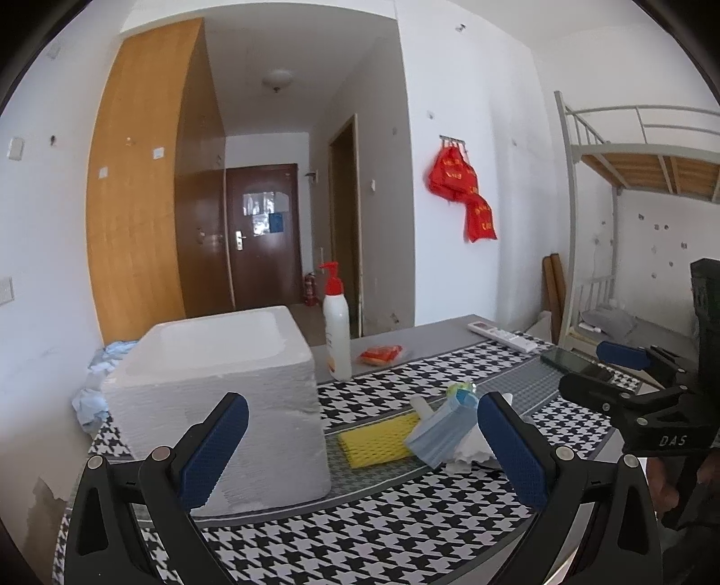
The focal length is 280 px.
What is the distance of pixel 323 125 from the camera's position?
2.736 metres

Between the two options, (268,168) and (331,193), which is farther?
(268,168)

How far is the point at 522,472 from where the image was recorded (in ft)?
0.220

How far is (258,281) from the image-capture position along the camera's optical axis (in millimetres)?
3682

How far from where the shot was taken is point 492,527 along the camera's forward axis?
0.177 m

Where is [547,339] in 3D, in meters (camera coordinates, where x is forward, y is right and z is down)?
(1.942, 1.559, 0.224)

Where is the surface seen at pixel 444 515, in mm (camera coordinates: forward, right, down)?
(204, 78, 192)

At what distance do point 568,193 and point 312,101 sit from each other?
279.6 centimetres

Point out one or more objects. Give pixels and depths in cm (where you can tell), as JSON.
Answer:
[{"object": "white foam box", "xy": [268, 427], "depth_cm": 19.0}, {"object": "yellow foam net", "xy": [375, 439]}]

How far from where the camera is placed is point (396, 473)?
0.870 feet

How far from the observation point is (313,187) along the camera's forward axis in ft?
11.157

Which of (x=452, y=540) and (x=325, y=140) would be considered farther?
(x=325, y=140)

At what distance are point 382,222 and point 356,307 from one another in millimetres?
1287

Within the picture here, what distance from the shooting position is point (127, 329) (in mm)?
1094

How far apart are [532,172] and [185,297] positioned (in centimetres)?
259.1

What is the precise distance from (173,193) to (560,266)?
2.896m

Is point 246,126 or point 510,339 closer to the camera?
point 510,339

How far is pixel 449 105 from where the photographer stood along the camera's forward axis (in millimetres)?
1331
